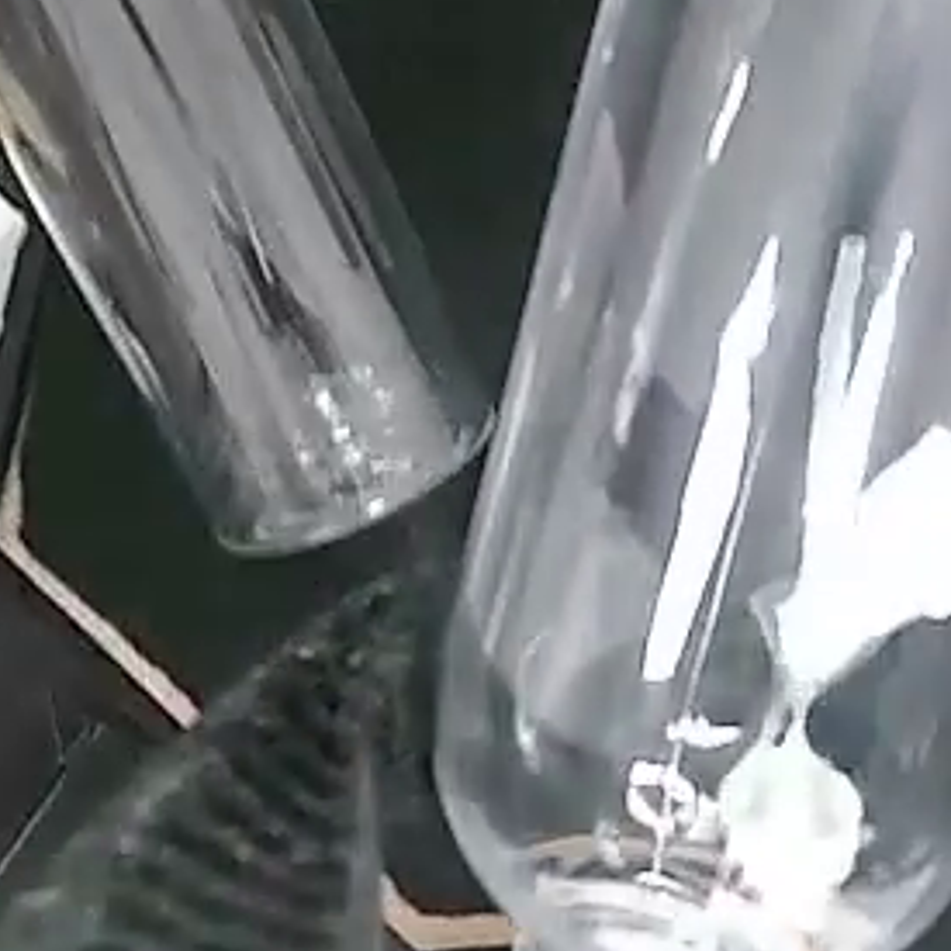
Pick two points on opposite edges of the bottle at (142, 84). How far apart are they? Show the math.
Actual size ≈ 4.1 cm
Edge pixels: (11, 154), (305, 0)
Apparent size = √((305 - 11)² + (154 - 0)²) = 332 px
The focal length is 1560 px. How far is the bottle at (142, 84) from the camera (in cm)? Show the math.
Distance from the camera = focal length × actual size / apparent size = 1560 × 4.1 / 332 = 19.3 cm
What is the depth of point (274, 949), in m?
0.112
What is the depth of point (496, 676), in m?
0.142
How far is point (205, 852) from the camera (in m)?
0.117
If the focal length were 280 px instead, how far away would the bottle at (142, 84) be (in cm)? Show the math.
Distance from the camera = focal length × actual size / apparent size = 280 × 4.1 / 332 = 3.5 cm
